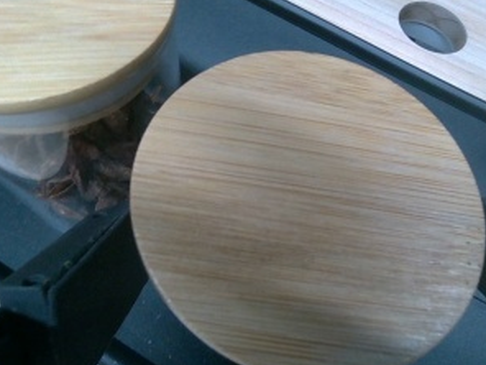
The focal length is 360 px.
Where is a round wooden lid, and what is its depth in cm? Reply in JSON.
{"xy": [306, 204], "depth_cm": 6.5}
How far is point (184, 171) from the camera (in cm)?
6.4
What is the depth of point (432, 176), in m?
0.064
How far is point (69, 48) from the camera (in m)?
0.072
